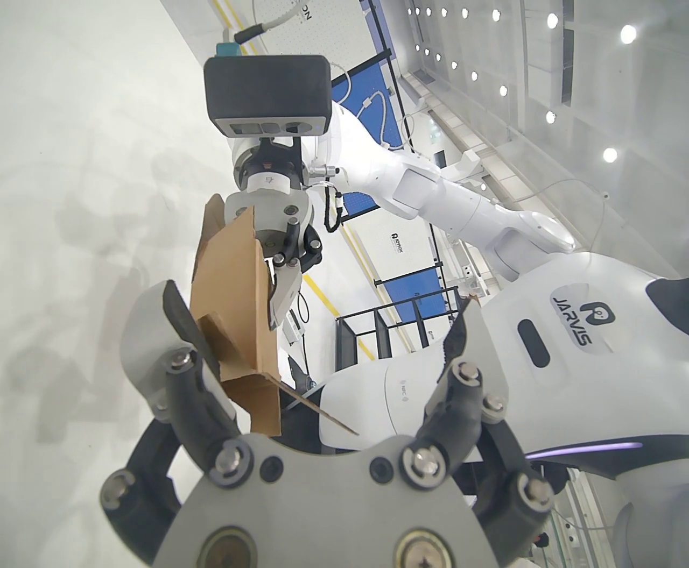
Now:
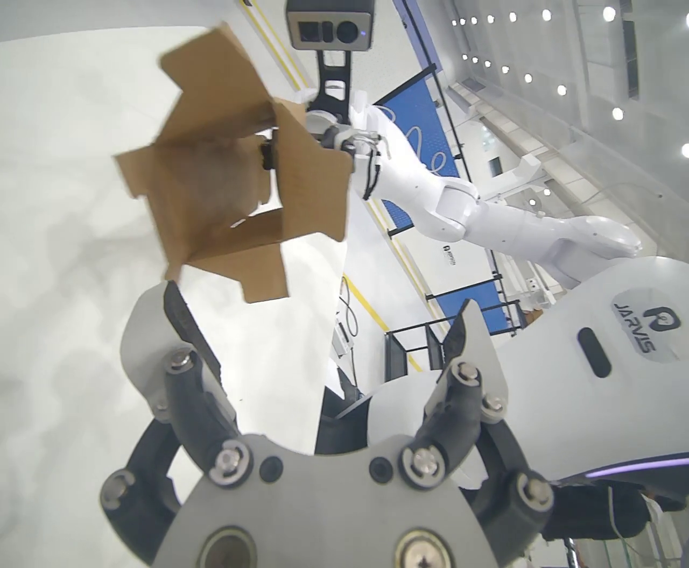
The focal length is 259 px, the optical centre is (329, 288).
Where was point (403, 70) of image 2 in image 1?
[359, 52]
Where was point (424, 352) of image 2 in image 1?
[372, 335]
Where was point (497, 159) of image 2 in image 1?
[442, 152]
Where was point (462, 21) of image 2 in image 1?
[417, 11]
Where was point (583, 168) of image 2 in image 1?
[516, 166]
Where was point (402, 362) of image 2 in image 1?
[352, 346]
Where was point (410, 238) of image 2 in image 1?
[362, 224]
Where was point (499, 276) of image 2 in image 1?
[440, 263]
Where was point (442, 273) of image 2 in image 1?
[390, 260]
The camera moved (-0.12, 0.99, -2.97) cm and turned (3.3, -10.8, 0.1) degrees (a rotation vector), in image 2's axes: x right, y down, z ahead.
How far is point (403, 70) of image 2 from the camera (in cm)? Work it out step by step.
Same point in image 1: (359, 52)
Lens distortion: too large to triangulate
Depth ≈ 227.6 cm
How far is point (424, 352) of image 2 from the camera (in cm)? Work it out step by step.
Same point in image 1: (372, 335)
Lens distortion: small
Corrected for the turn = (372, 335) rotated by (-3.3, 10.8, -0.1) degrees = (425, 353)
Parallax in x = 425 - 424 = 1 px, too small to triangulate
Depth ≈ 304.0 cm
